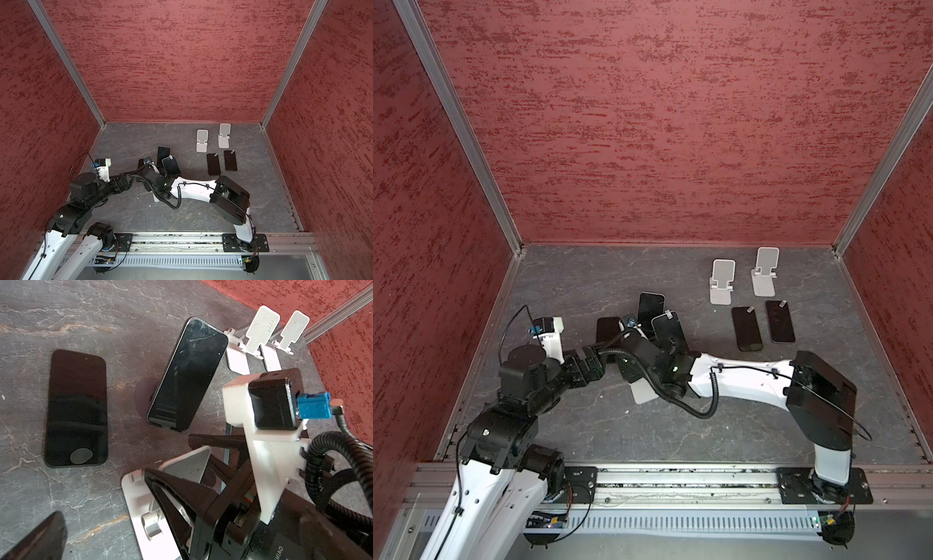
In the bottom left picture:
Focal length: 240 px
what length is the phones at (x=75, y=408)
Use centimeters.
14.6
